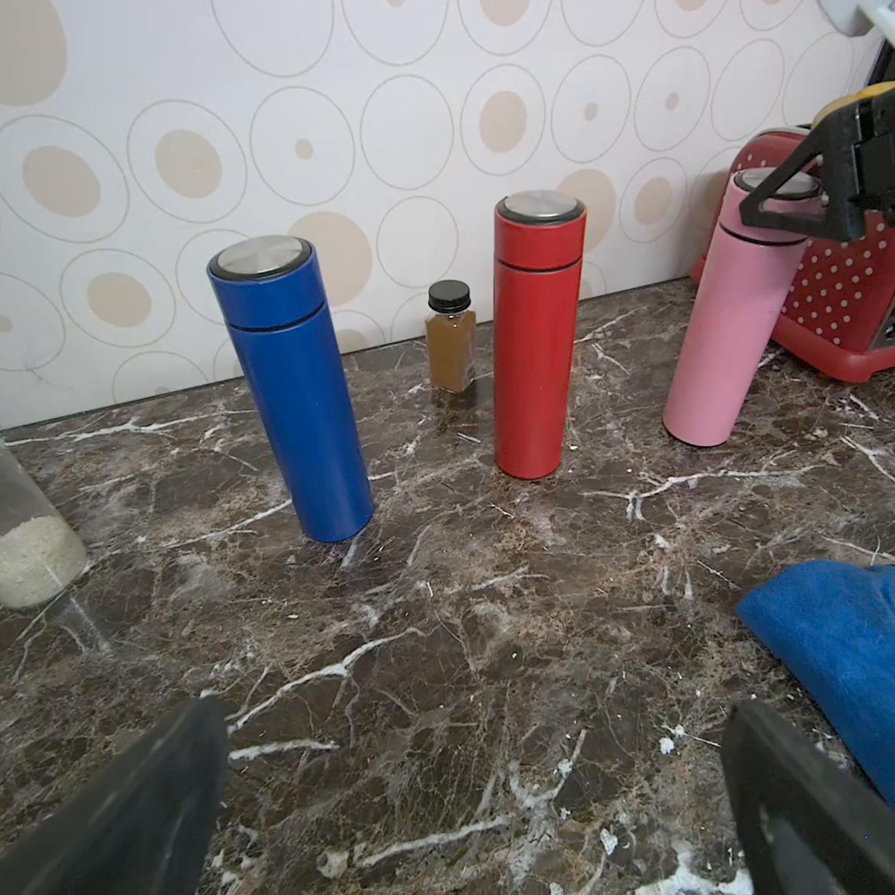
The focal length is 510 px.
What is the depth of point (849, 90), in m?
0.699
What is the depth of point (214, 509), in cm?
46.0
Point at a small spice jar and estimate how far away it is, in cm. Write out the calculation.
Position in the image: (449, 297)
Edges: (451, 280), (451, 391)
Size in the image = 391 - 280 = 111 px
True size ≈ 11.3 cm
Distance from the camera = focal length * true size / size in the image = 510 * 11.3 / 111 = 51.9 cm
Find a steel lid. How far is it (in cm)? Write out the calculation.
Position in the image: (540, 205)
Edges: (499, 207), (583, 207)
Size in the image = 583 - 499 = 84 px
True size ≈ 5.6 cm
Distance from the camera = focal length * true size / size in the image = 510 * 5.6 / 84 = 34.0 cm
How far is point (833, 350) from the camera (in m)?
0.538
